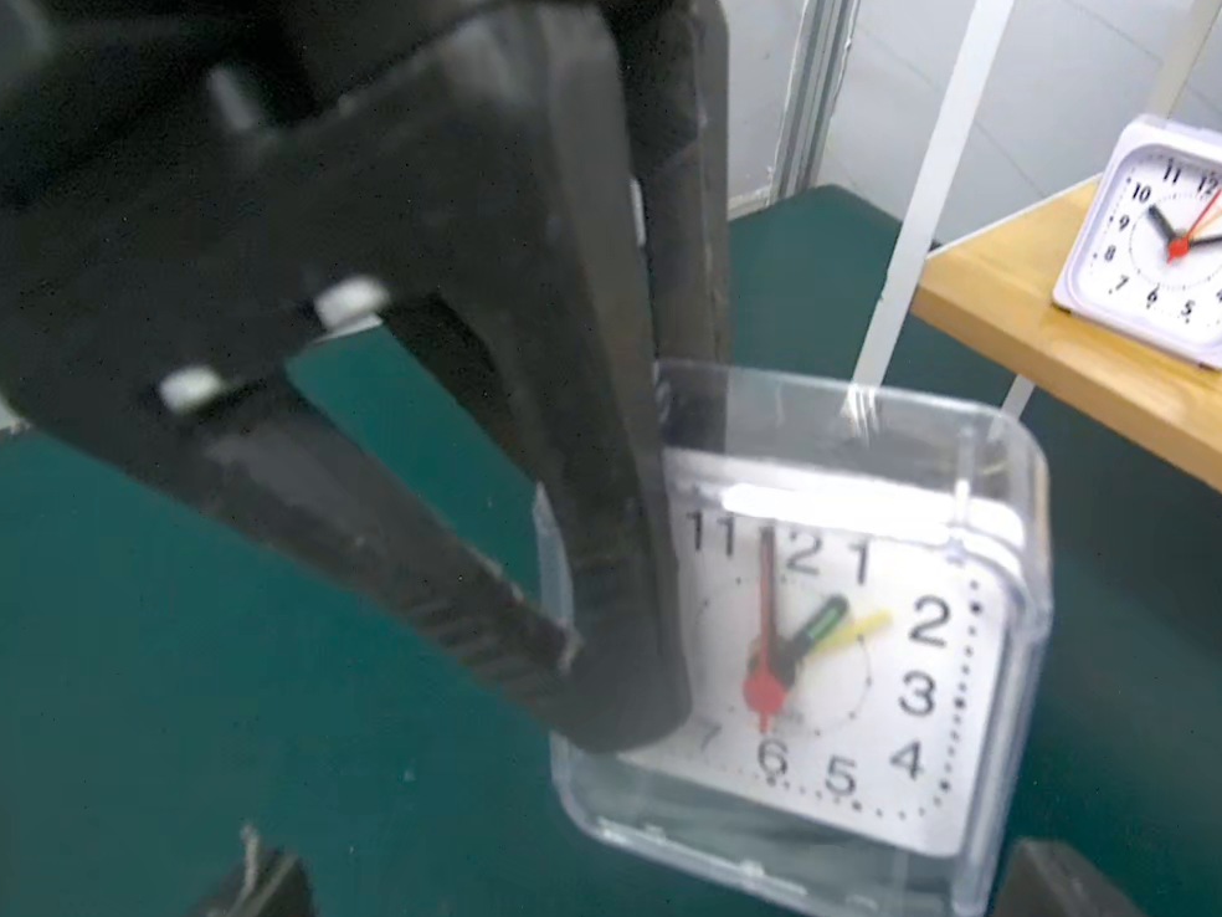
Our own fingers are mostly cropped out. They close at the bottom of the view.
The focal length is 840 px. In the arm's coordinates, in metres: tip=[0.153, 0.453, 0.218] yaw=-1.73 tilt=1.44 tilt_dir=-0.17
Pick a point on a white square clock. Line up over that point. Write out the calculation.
White square clock: at (1185, 259)
Spot straight below the gripper: below the image
Offset right in the image ~ 0.172 m
Offset up in the image ~ 0.203 m
Image right, in the arm's axes = (cos(yaw), sin(yaw)) = (cos(-1.73), sin(-1.73)) = (-0.159, -0.987)
Image up, in the arm's axes = (-sin(yaw), cos(yaw)) = (0.987, -0.159)
Move = offset right * image right + offset up * image up = 0.172 * (-0.159, -0.987) + 0.203 * (0.987, -0.159) = (0.173, -0.202) m
Goal = tip + move = (0.153, 0.453) + (0.173, -0.202) = (0.326, 0.251) m
Distance to move = sqrt(0.173**2 + (-0.202)**2) = 0.266 m
Lined up before moving (within 0.02 m)? 0.266 >= 0.02, so no
